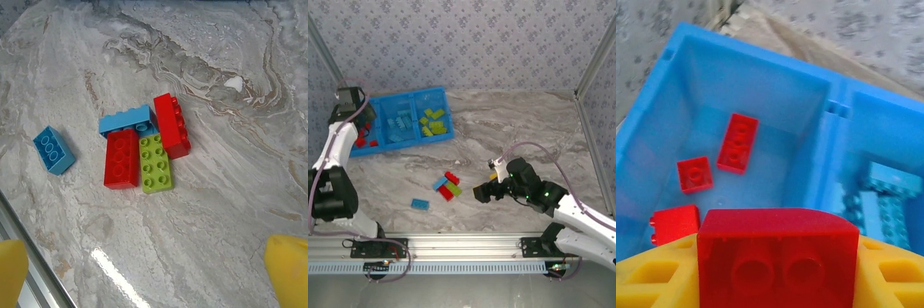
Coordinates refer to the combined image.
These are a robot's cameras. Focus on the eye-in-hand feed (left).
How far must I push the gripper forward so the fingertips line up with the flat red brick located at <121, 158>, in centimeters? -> 18.5 centimeters.
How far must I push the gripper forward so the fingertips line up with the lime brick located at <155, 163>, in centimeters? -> 17.0 centimeters.
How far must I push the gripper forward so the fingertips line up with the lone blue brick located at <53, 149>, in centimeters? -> 22.5 centimeters.
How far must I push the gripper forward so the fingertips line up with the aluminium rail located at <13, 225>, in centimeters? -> 19.0 centimeters.
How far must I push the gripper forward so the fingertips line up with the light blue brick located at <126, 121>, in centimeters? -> 19.9 centimeters.
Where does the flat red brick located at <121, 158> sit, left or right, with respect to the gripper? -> Left.
